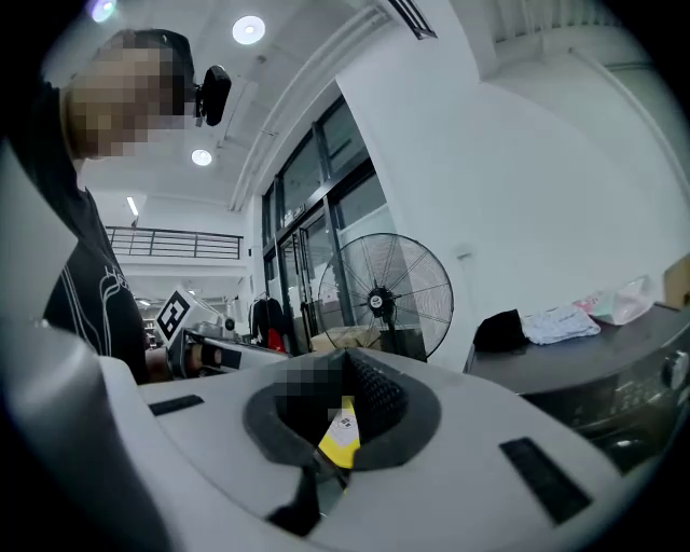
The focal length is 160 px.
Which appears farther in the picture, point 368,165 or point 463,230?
point 368,165

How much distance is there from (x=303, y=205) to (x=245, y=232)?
2887 millimetres

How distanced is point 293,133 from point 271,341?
4249mm

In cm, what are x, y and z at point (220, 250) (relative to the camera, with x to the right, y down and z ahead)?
(-346.9, -58.4, 384.7)

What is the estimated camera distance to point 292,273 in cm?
304.5

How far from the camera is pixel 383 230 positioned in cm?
167.8

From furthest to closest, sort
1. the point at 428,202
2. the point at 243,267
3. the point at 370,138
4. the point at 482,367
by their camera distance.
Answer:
the point at 243,267 > the point at 370,138 > the point at 428,202 > the point at 482,367

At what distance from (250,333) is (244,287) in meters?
2.081

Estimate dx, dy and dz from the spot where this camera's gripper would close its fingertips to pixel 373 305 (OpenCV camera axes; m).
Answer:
(0.160, 0.133, 0.769)

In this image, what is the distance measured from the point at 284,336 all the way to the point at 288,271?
1292 mm

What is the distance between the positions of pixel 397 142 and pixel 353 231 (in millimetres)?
1092

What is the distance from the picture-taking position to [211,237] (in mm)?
3748

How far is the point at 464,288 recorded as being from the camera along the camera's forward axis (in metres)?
0.865

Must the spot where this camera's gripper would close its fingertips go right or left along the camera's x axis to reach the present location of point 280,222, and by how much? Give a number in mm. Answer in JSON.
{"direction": "left", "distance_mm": 1513}

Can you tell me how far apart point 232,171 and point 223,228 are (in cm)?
162.2

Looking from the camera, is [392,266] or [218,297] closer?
[392,266]

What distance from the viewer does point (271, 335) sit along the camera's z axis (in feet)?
8.554

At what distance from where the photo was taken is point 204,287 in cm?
392.1

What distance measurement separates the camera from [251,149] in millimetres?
3038

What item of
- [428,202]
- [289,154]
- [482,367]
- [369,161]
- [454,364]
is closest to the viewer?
[482,367]

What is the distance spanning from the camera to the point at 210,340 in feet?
0.465

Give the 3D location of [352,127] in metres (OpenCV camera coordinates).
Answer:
(0.098, -2.271, 2.073)

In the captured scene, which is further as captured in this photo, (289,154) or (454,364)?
(289,154)

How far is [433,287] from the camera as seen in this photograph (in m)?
0.810

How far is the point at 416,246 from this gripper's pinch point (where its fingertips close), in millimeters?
875

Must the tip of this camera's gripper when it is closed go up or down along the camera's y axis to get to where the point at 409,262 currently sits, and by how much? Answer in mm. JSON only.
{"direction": "up", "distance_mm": 106}

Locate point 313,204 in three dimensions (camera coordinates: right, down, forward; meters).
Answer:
(-0.520, -1.077, 2.463)
